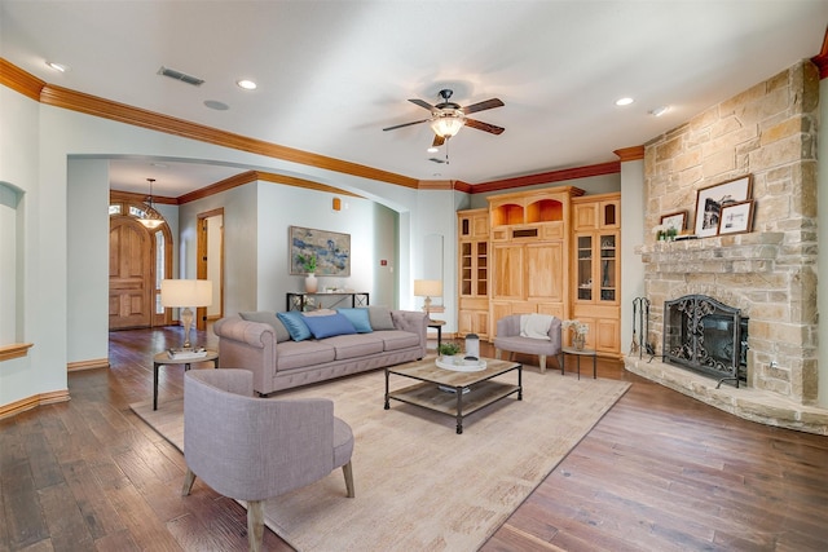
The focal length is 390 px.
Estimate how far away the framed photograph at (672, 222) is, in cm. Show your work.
Opposite edges: (659, 222), (687, 222)
Actual size ~ 33.5 cm
Size in the image = 687 - 659 = 28 px
Depth = focal length * actual size / size in the image = 390 * 33.5 / 28 = 466.6 cm
